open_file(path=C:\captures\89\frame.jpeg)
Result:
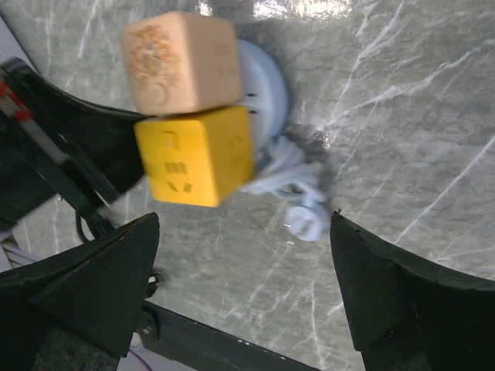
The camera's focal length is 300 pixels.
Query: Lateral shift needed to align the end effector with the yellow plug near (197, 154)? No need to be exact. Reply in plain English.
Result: Seen from the wrist camera, the yellow plug near (197, 154) is offset from the fingertips by 3 cm to the left.
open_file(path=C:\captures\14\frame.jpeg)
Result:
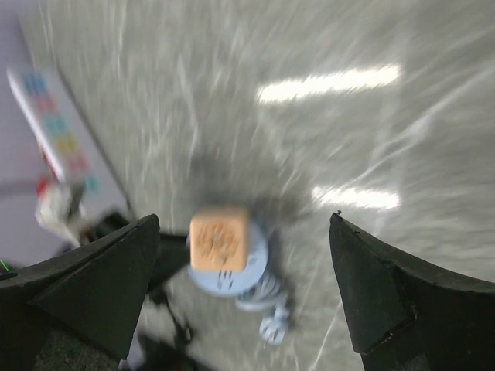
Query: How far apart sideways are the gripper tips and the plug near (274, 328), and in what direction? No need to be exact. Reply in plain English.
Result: Taken left-right from the claw, the plug near (274, 328) is located 3 cm to the right.
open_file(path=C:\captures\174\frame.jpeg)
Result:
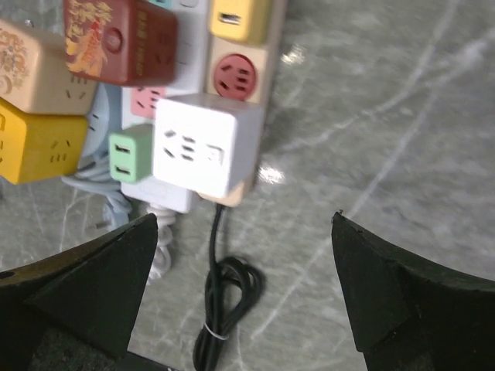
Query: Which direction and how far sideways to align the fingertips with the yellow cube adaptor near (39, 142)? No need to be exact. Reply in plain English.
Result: The lateral offset of the yellow cube adaptor near (39, 142) from the gripper fingertips is 17 cm to the left.
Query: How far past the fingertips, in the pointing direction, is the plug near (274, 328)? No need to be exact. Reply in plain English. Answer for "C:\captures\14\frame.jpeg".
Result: The remaining forward travel before the fingers are even with the plug near (274, 328) is 3 cm.
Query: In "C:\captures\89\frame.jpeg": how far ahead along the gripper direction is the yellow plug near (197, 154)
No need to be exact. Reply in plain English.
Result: Only counting the approach direction, the yellow plug near (197, 154) is forward of the fingertip plane by 6 cm.
